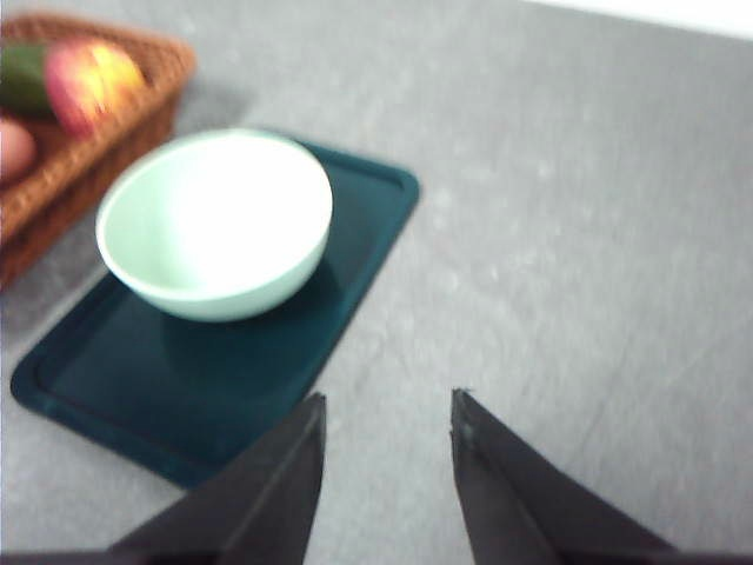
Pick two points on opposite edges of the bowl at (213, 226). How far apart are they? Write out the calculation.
True size ≈ 12.8 cm
Edge pixels: (97, 225), (328, 225)
Size in pixels = 328 − 97 = 231 px
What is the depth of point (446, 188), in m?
0.413
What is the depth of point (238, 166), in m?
0.358
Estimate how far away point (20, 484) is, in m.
0.277
